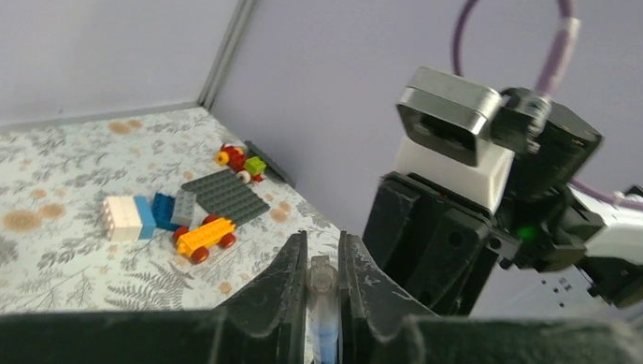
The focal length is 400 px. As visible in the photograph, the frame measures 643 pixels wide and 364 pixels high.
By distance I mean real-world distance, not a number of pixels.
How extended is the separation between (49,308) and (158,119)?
1.624 ft

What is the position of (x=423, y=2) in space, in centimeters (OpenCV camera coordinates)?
(19.5, -34.0, 76.2)

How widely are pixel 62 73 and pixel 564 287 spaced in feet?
2.737

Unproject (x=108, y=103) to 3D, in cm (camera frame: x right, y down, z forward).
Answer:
(-42.7, -15.7, 82.1)

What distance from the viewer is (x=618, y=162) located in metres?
0.673

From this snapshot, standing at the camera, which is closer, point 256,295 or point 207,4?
point 256,295

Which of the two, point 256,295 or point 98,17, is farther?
point 98,17

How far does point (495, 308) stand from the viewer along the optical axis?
2.634 ft

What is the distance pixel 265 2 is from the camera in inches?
36.20

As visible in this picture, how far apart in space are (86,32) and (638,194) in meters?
0.829

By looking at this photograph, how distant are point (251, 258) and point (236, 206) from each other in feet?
0.388

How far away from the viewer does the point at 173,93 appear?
37.50 inches

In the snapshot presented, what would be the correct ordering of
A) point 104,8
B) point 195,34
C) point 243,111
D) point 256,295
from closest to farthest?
point 256,295 < point 104,8 < point 195,34 < point 243,111

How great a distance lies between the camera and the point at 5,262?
1.640ft

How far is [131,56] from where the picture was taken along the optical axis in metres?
0.788

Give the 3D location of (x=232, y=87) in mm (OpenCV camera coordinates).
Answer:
(-223, -236, 1023)

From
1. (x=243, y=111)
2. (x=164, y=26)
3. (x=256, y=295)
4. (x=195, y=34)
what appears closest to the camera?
(x=256, y=295)

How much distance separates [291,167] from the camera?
3.273 feet

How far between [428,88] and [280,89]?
0.807 meters

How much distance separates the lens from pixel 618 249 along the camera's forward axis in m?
0.382

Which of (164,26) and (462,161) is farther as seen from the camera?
(164,26)

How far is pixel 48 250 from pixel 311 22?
0.651m

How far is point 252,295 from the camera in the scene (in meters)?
0.087
